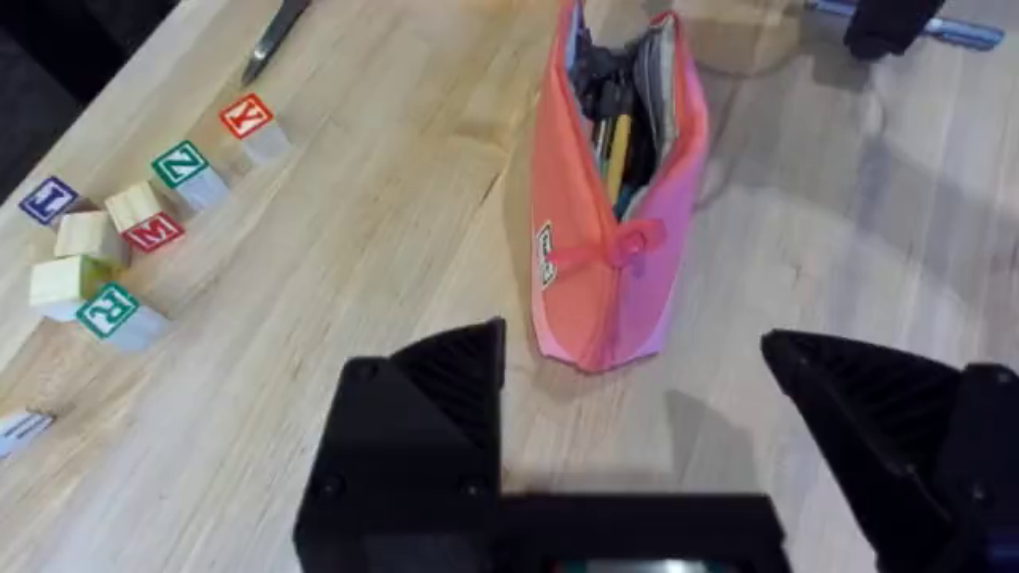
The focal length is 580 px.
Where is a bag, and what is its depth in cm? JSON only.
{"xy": [607, 255], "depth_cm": 28.2}
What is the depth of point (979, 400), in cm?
12.1
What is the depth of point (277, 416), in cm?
35.1
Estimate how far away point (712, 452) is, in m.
0.34
